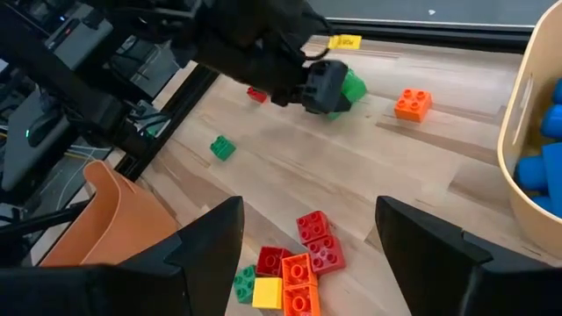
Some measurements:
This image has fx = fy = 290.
Query: the move, not forward, that aims the claw at the small red plastic brick at (272, 254)?
Result: left by 2.7 centimeters, then down by 16.5 centimeters
Query: How far to the left or right of where the gripper is pointing is the small green plastic brick at (223, 147)?
Result: left by 11.6 centimeters
Query: How much more forward travel do the fingers need to be level with the tan plastic bin at (522, 140)?
Result: 12.5 centimeters
Query: How far forward until the jaws are level with the small green plastic brick at (223, 147)?
Result: 35.4 centimeters
Query: What's the distance between the gripper's fingertips and the blue block at (529, 170)?
Result: 20.7 centimeters
Query: What left-right shift would put the TCP in line with the tan plastic bin at (522, 140)?
Result: right by 18.1 centimeters
